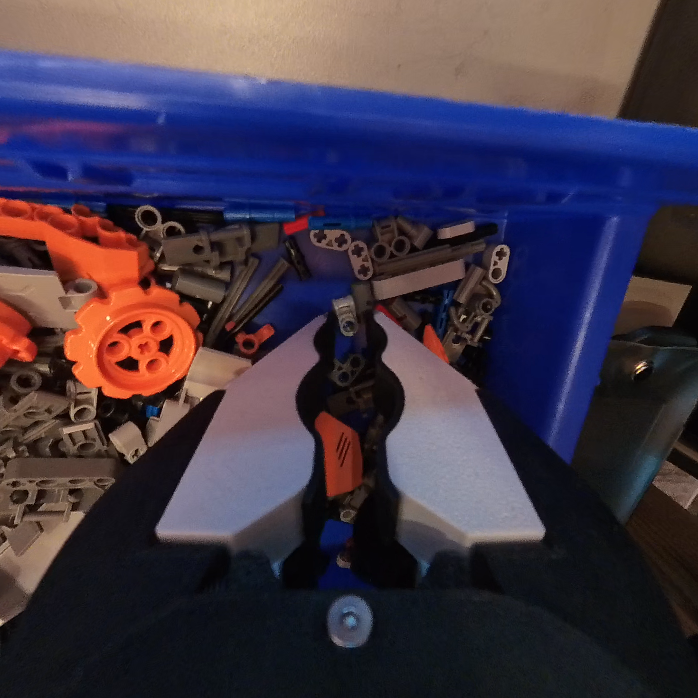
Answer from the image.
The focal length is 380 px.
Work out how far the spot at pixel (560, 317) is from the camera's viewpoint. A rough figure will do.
It's 13 centimeters away.

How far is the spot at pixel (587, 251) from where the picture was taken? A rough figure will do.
Somewhere near 12 centimeters.

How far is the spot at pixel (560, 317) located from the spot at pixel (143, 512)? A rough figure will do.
I'd say 13 centimeters.

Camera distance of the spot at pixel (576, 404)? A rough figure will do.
Close to 14 centimeters.

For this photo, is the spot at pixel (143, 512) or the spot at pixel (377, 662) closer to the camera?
The spot at pixel (377, 662), it seems.

